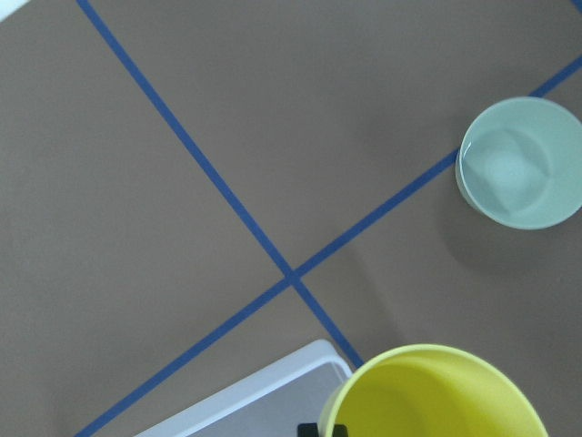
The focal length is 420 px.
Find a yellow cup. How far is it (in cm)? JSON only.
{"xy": [416, 391], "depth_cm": 22.3}
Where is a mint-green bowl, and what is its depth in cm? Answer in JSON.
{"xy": [518, 168], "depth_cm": 41.0}
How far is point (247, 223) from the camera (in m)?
0.42
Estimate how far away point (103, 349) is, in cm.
41.9
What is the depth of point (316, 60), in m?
0.42
